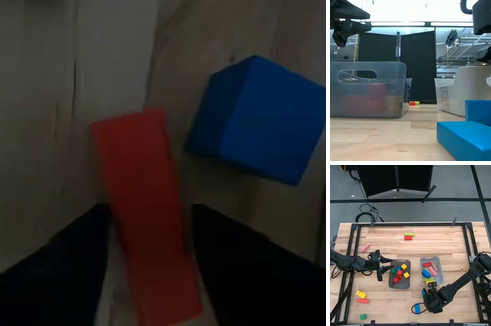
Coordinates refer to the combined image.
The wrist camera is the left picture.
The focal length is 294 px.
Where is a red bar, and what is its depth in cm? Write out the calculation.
Position in the image: (143, 203)
Opposite edges: (116, 226), (181, 213)
Span in the image = √((181 - 116)² + (226 - 213)²) = 66 px
Physical span ≈ 2.1 cm
Distance = focal length × physical span / span in the image = 294 × 2.1 / 66 = 9.4 cm
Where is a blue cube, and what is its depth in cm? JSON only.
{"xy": [261, 118], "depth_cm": 7.7}
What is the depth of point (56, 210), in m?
0.104
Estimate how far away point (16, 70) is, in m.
0.097
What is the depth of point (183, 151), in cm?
10.6
